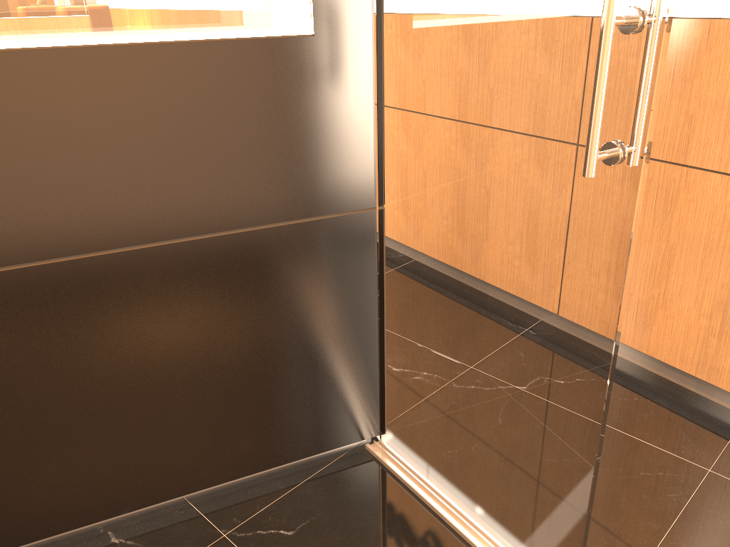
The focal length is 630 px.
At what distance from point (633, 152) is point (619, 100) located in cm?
10

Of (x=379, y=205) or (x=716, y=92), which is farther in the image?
(x=716, y=92)

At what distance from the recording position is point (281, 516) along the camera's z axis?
2053 millimetres

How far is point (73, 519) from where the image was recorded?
194cm

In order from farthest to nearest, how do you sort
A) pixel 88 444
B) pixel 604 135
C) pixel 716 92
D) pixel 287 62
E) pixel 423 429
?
pixel 716 92 → pixel 423 429 → pixel 88 444 → pixel 287 62 → pixel 604 135

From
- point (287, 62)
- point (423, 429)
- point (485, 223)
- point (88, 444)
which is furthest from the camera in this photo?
point (423, 429)

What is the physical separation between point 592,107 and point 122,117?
1111mm

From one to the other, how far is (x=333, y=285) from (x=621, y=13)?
3.79ft

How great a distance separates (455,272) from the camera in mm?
1734

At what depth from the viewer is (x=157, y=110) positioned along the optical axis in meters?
1.61

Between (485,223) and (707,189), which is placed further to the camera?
(707,189)

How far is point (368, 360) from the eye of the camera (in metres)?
2.19

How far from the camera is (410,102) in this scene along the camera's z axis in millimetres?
1713

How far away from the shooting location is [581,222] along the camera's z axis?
135 centimetres

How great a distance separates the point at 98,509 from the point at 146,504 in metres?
0.14

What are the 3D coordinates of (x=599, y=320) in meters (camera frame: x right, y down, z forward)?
(0.51, 0.10, 1.37)

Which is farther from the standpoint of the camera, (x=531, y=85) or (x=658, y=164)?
(x=658, y=164)

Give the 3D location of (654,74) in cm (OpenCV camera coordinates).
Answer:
(52, -36, 114)

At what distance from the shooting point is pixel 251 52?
166 cm

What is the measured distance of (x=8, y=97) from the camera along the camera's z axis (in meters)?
1.47

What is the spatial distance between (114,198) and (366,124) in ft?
2.40

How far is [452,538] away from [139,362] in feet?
3.58

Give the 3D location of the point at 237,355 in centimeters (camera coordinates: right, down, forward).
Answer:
(-40, 26, 196)
